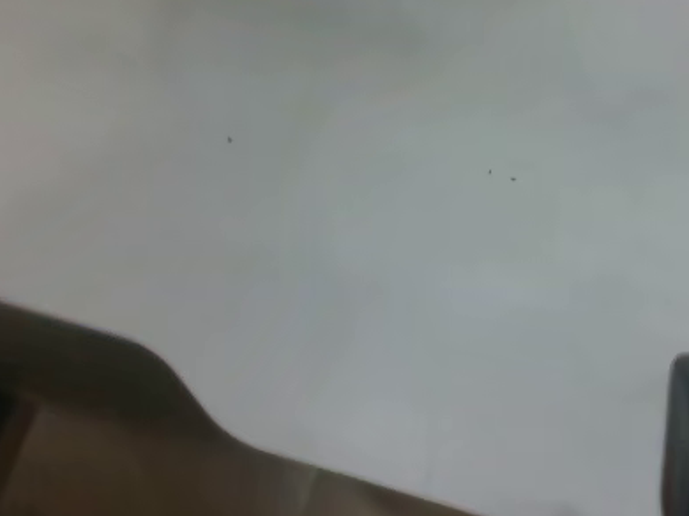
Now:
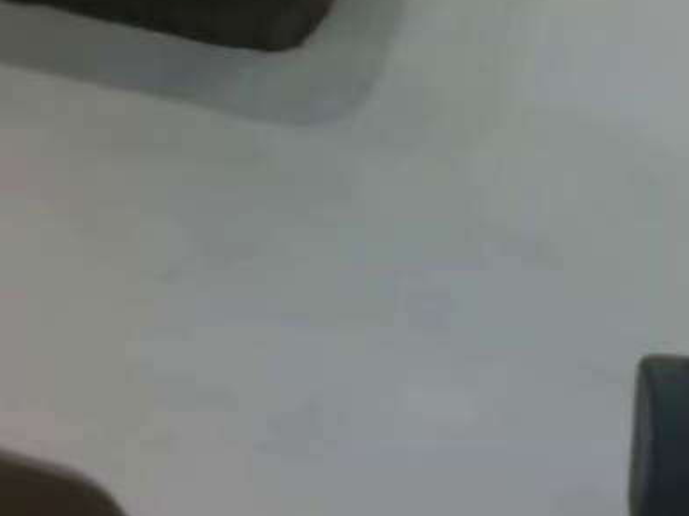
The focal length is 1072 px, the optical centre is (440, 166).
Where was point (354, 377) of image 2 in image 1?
[411, 253]
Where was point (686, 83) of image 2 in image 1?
out of view
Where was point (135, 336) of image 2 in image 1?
[187, 205]
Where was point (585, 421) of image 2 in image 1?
[650, 305]
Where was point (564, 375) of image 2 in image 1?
[630, 256]
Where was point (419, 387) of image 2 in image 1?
[478, 266]
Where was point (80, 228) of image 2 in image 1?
[126, 87]
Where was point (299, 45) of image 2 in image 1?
out of view
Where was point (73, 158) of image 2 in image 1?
[115, 7]
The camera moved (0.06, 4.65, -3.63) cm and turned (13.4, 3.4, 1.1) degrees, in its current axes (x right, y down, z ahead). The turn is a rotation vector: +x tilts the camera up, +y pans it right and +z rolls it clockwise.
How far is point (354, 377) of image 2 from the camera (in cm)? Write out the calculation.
Match in image 1: (411, 253)
Lens distortion: small
Without the rotation = (411, 253) rotated by (-13.4, -3.4, -1.1) degrees = (348, 517)
Shift in y = 517 - 377 = 140 px
Pixels from centre = 517 - 166 = 351 px
Depth = (focal length · move down - pixels from centre · move ahead) / shift = (1072 · 4.65 - 351 · (-3.63)) / 140 = (4984.8 - (-1274.13)) / 140 = 6258.93 / 140 = 44.7 cm
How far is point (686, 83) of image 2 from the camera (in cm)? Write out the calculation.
Match in image 1: out of view, so can't triangulate
Depth by eye ≈ 53.4 cm
